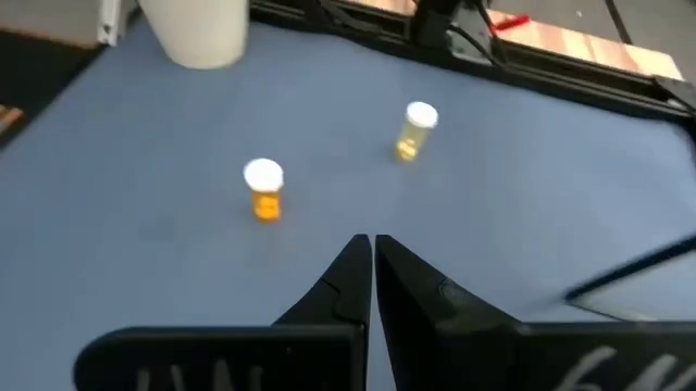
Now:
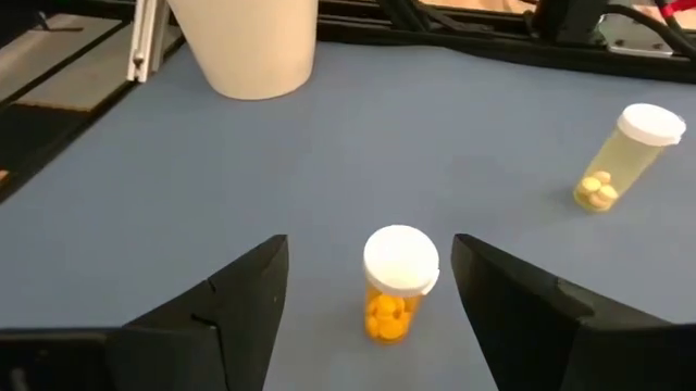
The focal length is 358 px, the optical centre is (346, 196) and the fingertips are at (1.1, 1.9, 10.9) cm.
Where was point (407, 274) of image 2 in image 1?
[267, 183]
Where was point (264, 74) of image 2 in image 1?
[207, 51]
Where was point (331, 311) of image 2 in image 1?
[237, 206]
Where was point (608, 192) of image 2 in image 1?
[409, 151]
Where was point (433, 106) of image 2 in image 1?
[324, 86]
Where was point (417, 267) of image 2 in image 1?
[272, 180]
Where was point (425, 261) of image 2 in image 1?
[277, 178]
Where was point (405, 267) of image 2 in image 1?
[266, 180]
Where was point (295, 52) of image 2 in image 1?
[230, 39]
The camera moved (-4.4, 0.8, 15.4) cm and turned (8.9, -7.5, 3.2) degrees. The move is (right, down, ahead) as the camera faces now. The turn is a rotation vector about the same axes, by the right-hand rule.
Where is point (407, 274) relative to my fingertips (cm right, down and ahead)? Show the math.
Same point in image 1: (267, 183)
Lens distortion: small
With the camera's turn undone = (267, 183) rotated by (-8.9, 7.5, -3.2) degrees = (316, 242)
Disparity in x = 316 − 407 = -91 px
Pixels from centre = 316 − 346 = -30 px
Depth = (focal length × move right − pixels from centre × move ahead) / disparity = (358 × (-4.4) − (-30) × 15.4) / (-91) = (-1575.2 − (-462)) / (-91) = -1113.2 / (-91) = 12.2 cm
Right of the camera = (x − centre x) × depth / focal length = (407 − 346) × 12.2 / 358 = 2.1 cm
Down from the camera = (y − centre y) × depth / focal length = (274 − 196) × 12.2 / 358 = 2.7 cm
Offset = (right, down, depth) − fingertips = (2.1, 2.7, 12.2) − (1.1, 1.9, 10.9) = (1.0, 0.8, 1.3) cm
Is that point where the fingertips would close? maybe
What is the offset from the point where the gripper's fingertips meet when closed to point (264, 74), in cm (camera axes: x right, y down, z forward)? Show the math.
Same point in image 1: (207, 51)
Lens distortion: small
With the camera's turn undone = (207, 51) rotated by (-8.9, 7.5, -3.2) degrees = (258, 123)
Disparity in y = 123 − 74 = 49 px
Pixels from centre = 123 − 196 = -73 px
Depth = (focal length × move down − pixels from centre × move ahead) / disparity = (358 × 0.8 − (-73) × 15.4) / 49 = (286.4 − (-1124.2)) / 49 = 1410.6 / 49 = 28.8 cm
Right of the camera = (x − centre x) × depth / focal length = (264 − 346) × 28.8 / 358 = -6.6 cm
Down from the camera = (y − centre y) × depth / focal length = (74 − 196) × 28.8 / 358 = -9.8 cm
Offset = (right, down, depth) − fingertips = (-6.6, -9.8, 28.8) − (1.1, 1.9, 10.9) = (-7.7, -11.7, 17.9) cm
Is that point where the fingertips would close? no
